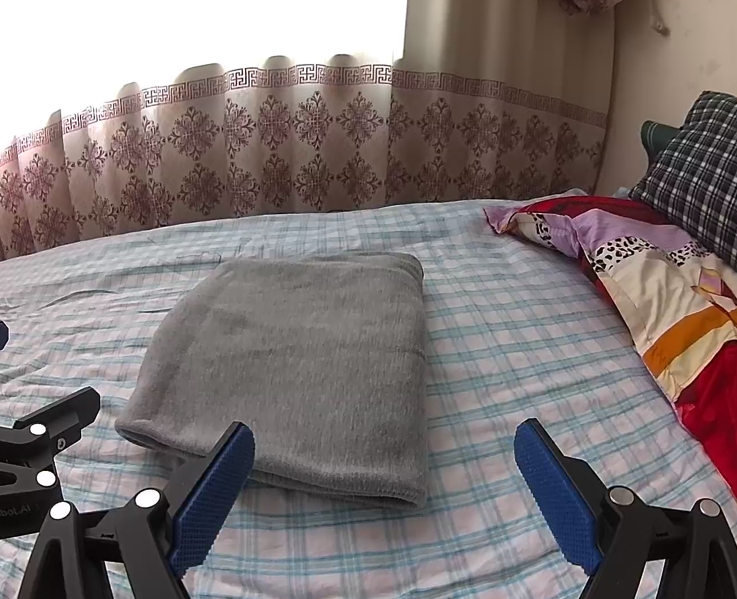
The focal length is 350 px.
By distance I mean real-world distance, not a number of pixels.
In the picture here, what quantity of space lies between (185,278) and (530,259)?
0.508 meters

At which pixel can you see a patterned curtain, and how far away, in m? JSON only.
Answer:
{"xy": [275, 150], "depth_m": 0.801}

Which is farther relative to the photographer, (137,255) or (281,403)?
(137,255)

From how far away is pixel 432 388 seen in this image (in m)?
0.293

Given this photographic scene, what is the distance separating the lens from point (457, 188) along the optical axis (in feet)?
3.007

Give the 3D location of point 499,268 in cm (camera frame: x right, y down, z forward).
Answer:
(18.1, -4.5, 46.6)

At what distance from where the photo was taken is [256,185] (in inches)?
31.27

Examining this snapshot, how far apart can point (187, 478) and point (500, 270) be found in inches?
18.05

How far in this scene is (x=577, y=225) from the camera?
15.78 inches

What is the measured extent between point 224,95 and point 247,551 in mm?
849

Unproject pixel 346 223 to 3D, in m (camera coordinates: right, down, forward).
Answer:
(-0.037, -0.127, 0.582)

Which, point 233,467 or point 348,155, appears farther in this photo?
point 348,155

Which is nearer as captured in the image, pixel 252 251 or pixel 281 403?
pixel 281 403

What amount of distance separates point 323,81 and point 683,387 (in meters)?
0.865

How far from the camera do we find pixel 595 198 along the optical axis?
51.6cm

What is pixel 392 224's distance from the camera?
1.846 feet

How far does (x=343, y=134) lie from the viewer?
0.816m

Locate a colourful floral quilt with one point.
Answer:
(732, 384)

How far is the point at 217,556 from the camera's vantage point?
167 millimetres
